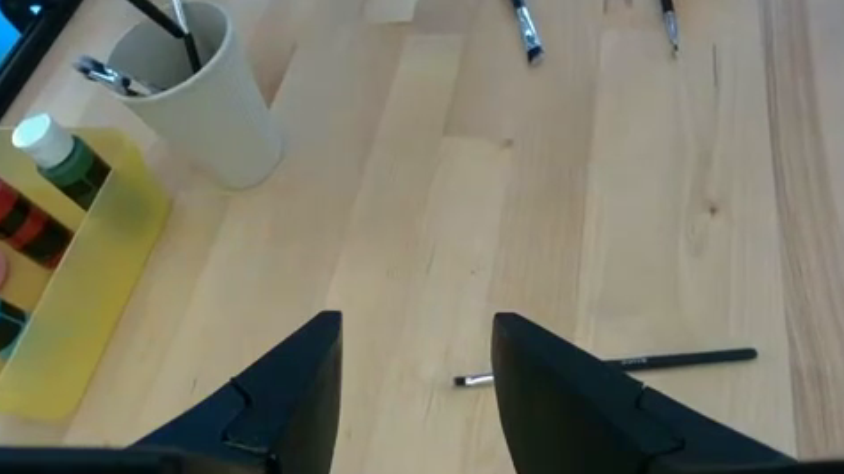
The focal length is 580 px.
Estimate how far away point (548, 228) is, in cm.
33.0
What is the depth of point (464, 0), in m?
0.447
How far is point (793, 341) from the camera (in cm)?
26.6
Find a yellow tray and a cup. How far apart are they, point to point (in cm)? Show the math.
Yellow tray: pixel (31, 384), depth ≈ 31.7 cm
Cup: pixel (208, 114), depth ≈ 33.6 cm
Difference across the image ≈ 18.0 cm
Depth difference = 33.6 − 31.7 = 1.9 cm
Straight-line distance = √(difference across the image² + depth difference²) = √(18.0² + 1.9²) = 18.1 cm
